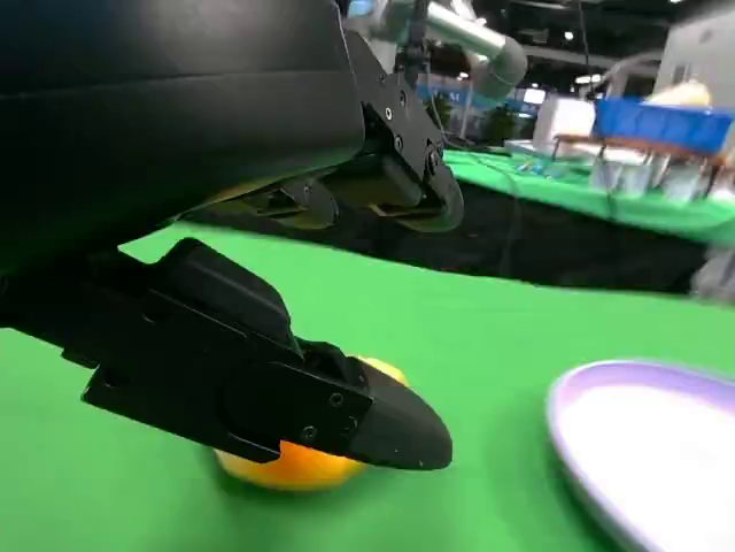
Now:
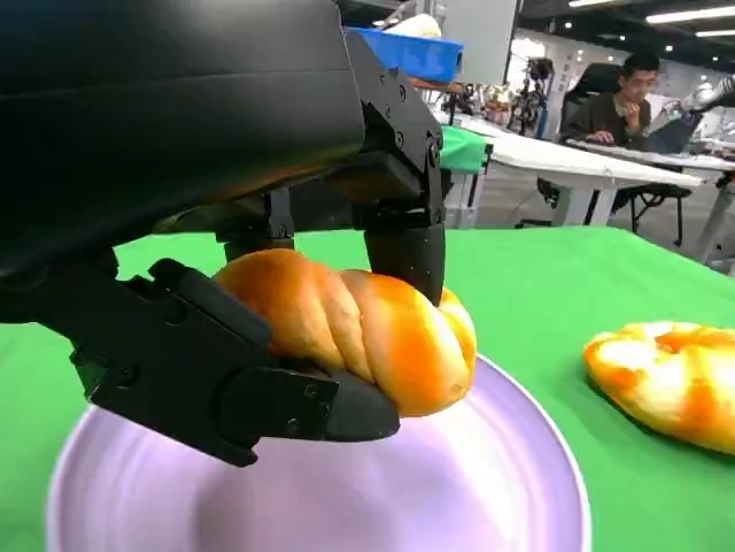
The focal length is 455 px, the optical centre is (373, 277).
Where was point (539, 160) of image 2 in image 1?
out of view
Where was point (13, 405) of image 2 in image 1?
[447, 395]
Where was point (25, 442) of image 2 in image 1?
[473, 425]
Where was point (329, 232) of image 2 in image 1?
[608, 295]
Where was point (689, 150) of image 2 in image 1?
out of view
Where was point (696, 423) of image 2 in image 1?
out of view
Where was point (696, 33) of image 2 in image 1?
out of view
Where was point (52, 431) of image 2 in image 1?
[487, 422]
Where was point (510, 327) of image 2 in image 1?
out of view
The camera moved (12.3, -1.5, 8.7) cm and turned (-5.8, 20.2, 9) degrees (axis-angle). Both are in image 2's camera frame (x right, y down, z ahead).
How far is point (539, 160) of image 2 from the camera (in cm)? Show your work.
Match in image 1: out of view, so can't triangulate
Estimated depth ≈ 106.3 cm
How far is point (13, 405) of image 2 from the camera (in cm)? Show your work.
Match in image 1: (447, 395)
Lens distortion: small
Corrected for the turn = (447, 395) rotated by (5.8, -20.2, -9) degrees = (299, 346)
Parallax in x = 299 − 13 = 286 px
Pixels from centre = 299 − 373 = -74 px
Depth = (focal length × move right − pixels from centre × move ahead) / parallax = (455 × 12.3 − (-74) × 8.7) / 286 = (5596.5 − (-643.8)) / 286 = 6240.3 / 286 = 21.8 cm
